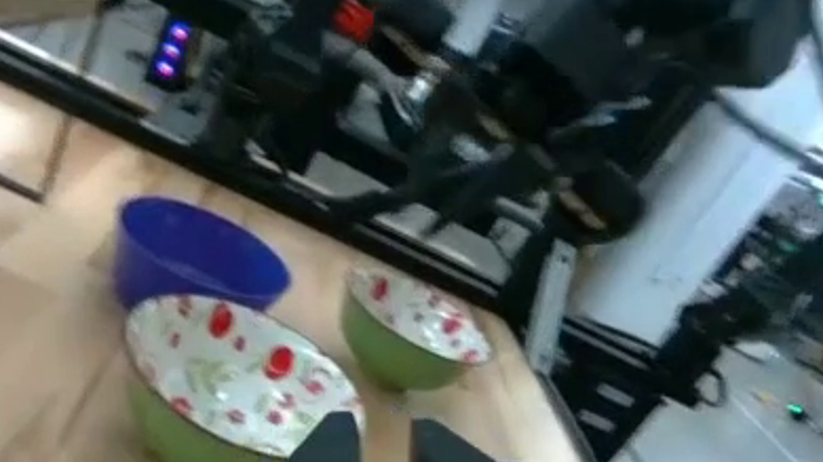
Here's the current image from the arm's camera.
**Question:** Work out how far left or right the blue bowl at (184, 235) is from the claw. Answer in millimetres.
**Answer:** Left by 111mm

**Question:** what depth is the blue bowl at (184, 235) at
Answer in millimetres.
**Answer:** 470mm

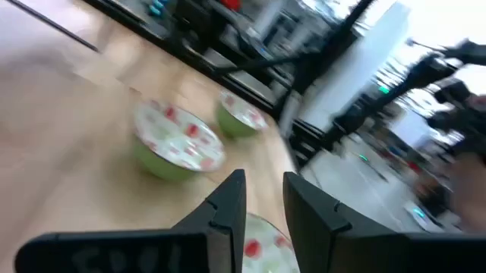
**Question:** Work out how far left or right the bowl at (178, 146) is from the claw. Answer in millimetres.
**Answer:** Left by 103mm

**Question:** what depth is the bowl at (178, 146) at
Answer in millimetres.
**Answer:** 339mm

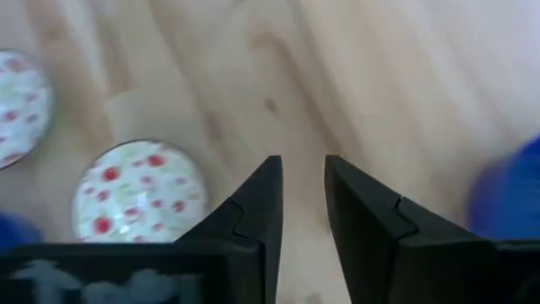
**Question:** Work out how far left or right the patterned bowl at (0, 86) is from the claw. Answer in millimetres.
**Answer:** Left by 306mm

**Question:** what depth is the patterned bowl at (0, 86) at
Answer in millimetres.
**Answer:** 350mm

